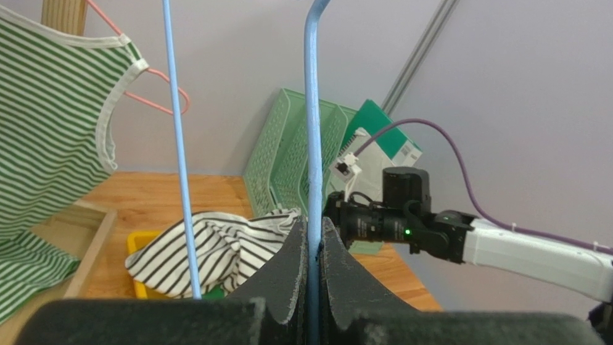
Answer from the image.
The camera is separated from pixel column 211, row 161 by 101.8 centimetres.
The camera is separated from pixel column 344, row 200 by 65.0 centimetres.
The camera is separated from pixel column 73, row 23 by 52.6 centimetres.
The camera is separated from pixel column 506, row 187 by 91.3 centimetres.
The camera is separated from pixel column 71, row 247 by 68.5 centimetres.
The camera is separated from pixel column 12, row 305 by 55.3 centimetres.
